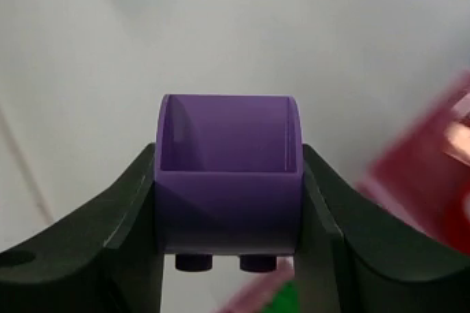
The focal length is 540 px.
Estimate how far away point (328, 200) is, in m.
0.101
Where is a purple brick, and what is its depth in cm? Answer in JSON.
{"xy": [229, 155], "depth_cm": 12.7}
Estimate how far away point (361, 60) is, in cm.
34.9
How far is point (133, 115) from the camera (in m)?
0.424
